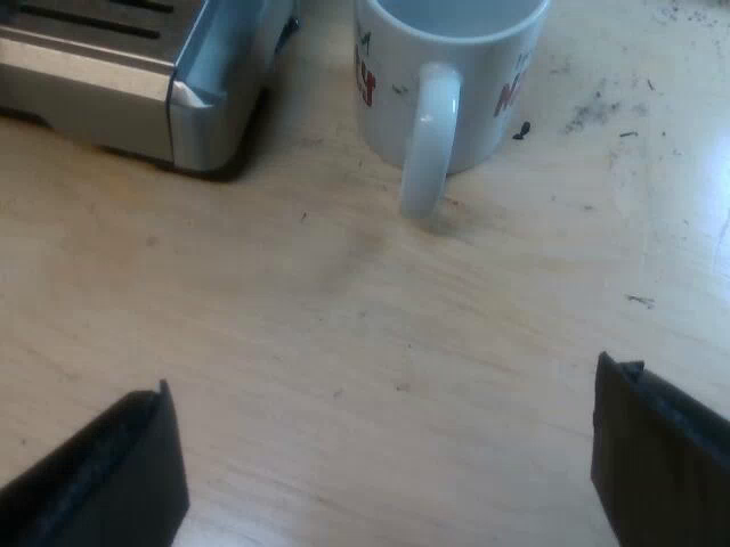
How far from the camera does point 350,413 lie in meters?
0.303

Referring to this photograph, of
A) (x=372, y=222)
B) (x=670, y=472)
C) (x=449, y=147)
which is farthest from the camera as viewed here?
(x=372, y=222)

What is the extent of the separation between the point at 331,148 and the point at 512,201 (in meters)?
0.096

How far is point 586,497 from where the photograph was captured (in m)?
0.292

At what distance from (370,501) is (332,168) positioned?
165mm

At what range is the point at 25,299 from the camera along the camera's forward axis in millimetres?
319

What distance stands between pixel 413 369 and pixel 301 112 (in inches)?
5.97

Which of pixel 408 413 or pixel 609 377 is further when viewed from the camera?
pixel 408 413

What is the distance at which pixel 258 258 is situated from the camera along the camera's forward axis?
0.332 m

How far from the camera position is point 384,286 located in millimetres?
329

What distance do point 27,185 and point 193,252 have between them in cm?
9.0

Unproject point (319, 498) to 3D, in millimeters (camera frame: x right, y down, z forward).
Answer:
(-23, 88, 287)

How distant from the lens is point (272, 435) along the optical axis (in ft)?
0.975

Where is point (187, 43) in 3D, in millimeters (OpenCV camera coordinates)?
(-82, -106, 308)

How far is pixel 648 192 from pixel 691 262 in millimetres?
42

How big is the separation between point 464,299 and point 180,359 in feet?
0.434

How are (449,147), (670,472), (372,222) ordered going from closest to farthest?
1. (670,472)
2. (449,147)
3. (372,222)

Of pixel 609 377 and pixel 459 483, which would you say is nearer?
pixel 609 377

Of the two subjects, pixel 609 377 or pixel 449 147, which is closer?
pixel 609 377

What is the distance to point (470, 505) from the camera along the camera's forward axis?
28.8cm

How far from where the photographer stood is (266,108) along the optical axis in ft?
1.208

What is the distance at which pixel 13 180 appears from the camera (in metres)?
0.344

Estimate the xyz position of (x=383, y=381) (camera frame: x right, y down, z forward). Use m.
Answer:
(0.004, 0.042, 0.309)
